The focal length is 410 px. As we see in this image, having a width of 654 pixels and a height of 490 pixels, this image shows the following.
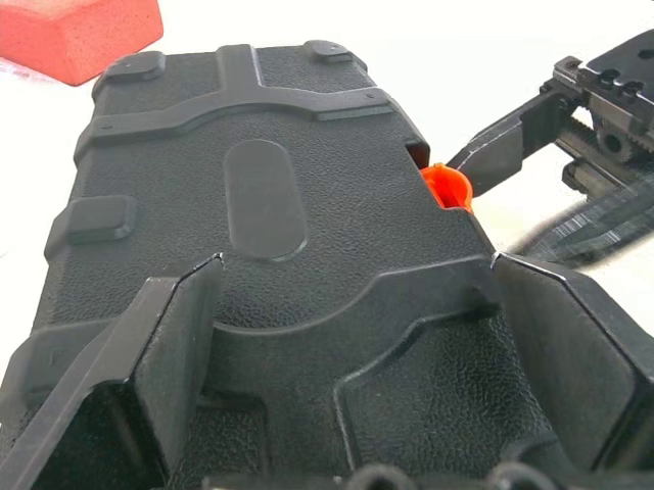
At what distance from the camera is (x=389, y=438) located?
84mm

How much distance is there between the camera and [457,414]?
8.8cm

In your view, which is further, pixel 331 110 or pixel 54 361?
pixel 331 110

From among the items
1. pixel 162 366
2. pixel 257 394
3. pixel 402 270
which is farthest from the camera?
pixel 402 270

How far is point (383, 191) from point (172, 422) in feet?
0.312

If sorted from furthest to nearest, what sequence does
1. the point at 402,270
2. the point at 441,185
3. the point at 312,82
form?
the point at 312,82 > the point at 441,185 > the point at 402,270

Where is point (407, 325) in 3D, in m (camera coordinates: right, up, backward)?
(0.020, -0.020, -0.102)

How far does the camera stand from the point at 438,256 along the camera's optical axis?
11.7cm

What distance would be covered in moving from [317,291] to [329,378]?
26 millimetres

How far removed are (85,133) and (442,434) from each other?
0.532 ft

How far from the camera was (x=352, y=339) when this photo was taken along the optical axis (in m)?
0.097

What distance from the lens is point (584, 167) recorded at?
0.171 meters

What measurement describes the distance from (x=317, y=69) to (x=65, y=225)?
12.9 cm

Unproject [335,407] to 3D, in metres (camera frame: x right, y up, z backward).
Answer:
(0.002, -0.034, -0.086)

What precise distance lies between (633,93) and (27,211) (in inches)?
11.04

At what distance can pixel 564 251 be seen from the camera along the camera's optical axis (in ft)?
0.448

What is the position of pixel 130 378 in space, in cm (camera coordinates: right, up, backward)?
(-2.8, -1.9, -5.8)

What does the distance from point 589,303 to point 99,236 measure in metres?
0.124

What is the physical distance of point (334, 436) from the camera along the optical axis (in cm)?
8.2

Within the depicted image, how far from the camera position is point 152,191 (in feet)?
0.440

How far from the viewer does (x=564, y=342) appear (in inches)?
2.91

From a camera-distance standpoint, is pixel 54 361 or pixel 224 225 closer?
pixel 54 361
